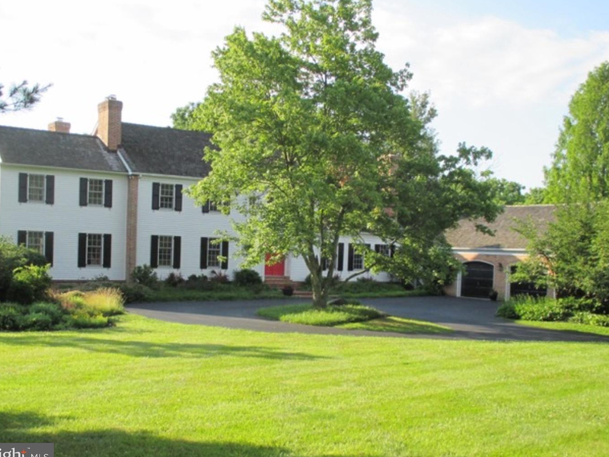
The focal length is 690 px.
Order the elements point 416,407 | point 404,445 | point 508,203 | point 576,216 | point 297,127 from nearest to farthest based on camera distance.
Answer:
point 404,445, point 416,407, point 297,127, point 576,216, point 508,203

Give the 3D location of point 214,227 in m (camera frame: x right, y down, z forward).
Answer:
(-3.80, -0.05, 29.35)

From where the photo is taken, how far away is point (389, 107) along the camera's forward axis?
773 inches

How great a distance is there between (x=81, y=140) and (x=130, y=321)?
1279 cm

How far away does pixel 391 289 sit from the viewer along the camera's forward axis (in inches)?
1307

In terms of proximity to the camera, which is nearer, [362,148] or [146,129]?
[362,148]

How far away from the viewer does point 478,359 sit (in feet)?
36.8

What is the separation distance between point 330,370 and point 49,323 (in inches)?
319

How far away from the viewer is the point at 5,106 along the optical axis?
31.3 ft

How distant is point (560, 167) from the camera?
33527mm

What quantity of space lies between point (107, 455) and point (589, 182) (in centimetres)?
2899

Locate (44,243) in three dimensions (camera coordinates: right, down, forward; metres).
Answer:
(-9.59, 0.56, 25.49)

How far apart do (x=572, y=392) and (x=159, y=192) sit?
70.0ft

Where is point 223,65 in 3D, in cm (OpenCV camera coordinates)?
(-222, -447, 1904)

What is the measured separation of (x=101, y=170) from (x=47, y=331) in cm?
1275

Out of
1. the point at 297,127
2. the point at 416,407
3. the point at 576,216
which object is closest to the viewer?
the point at 416,407

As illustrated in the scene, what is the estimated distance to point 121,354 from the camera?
35.4ft

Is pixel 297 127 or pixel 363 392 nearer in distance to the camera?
pixel 363 392

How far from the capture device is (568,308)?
75.8 ft

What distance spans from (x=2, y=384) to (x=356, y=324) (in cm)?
1175

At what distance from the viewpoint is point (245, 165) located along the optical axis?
18.7 meters

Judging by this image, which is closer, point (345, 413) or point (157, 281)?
point (345, 413)

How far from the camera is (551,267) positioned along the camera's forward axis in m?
23.1
